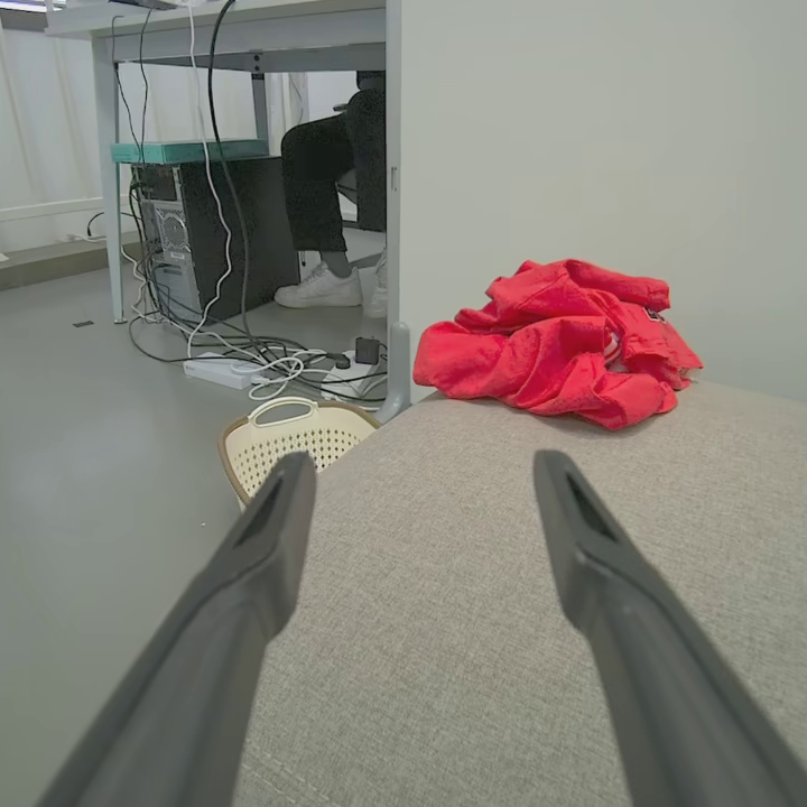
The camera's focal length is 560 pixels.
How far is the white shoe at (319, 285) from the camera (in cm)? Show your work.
Physical span ≈ 25.5 cm
Opposite edges: (285, 286), (358, 284)
Span in the image = √((358 − 285)² + (286 − 284)²) = 73 px
Distance = focal length × physical span / span in the image = 560 × 25.5 / 73 = 195.6 cm
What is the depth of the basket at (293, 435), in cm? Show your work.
Physical span ≈ 23.2 cm
Opposite edges: (224, 468), (355, 407)
Span in the image = √((355 − 224)² + (468 − 407)²) = 145 px
Distance = focal length × physical span / span in the image = 560 × 23.2 / 145 = 89.6 cm
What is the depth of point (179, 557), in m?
0.858
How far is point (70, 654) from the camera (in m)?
0.715
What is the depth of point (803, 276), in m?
0.678
